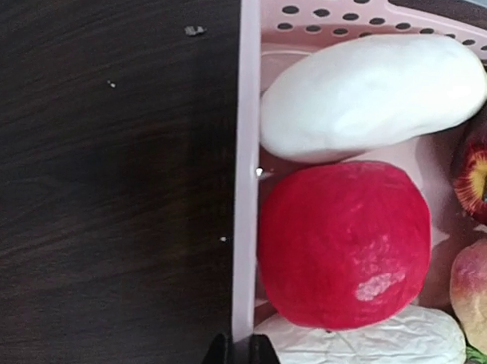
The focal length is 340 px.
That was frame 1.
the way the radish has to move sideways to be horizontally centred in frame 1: left.
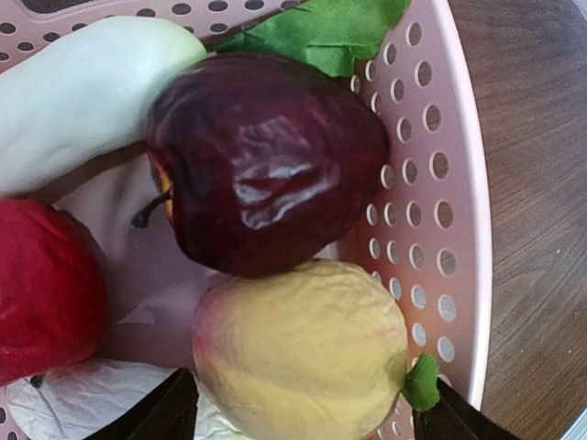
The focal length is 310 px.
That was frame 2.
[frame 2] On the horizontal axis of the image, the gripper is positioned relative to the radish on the right.
